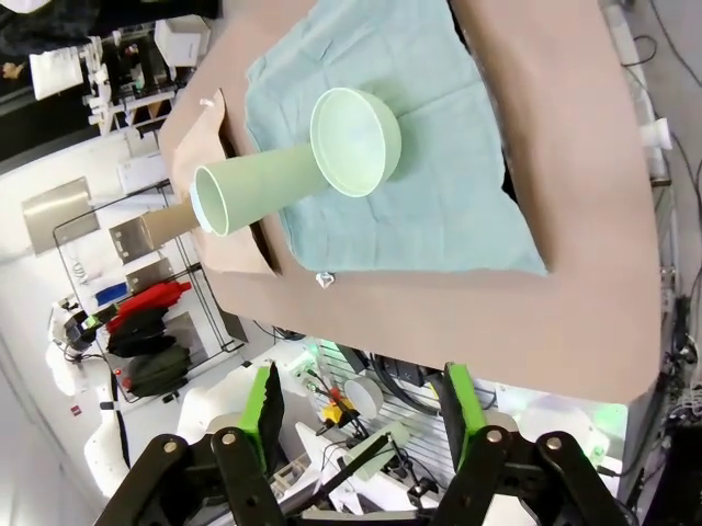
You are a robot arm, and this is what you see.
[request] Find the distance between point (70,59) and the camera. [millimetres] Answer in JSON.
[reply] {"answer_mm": 2189}
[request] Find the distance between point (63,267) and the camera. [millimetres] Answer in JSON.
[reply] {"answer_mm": 3311}
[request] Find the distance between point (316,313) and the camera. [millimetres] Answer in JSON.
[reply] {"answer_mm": 725}
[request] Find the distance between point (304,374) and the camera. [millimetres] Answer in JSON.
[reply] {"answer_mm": 1127}
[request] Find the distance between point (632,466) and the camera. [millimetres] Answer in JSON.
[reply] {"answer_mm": 487}
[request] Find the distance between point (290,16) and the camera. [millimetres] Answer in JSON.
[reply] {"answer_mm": 450}
